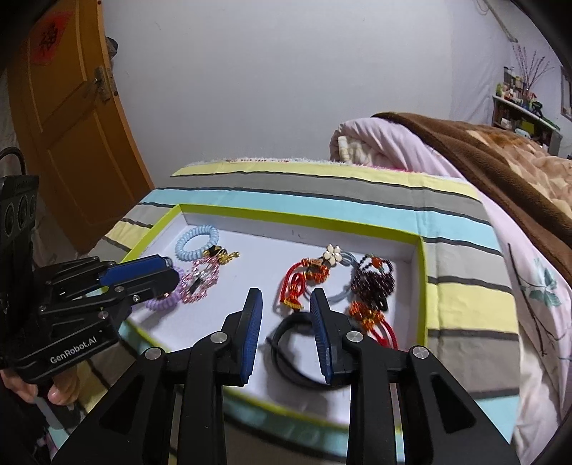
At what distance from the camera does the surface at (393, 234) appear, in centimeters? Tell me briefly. The distance between the lens and the surface at (393, 234) is 17.2cm.
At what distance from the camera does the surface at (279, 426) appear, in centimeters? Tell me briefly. The distance between the lens and the surface at (279, 426) is 10.4cm.
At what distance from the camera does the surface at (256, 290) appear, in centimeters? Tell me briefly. The distance between the lens and the surface at (256, 290) is 11.7cm.
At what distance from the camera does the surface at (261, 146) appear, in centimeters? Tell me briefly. The distance between the lens and the surface at (261, 146) is 120.2cm.
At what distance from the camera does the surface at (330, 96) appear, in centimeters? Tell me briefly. The distance between the lens and the surface at (330, 96) is 103.1cm.
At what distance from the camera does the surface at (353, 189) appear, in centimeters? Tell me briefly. The distance between the lens and the surface at (353, 189) is 27.7cm.
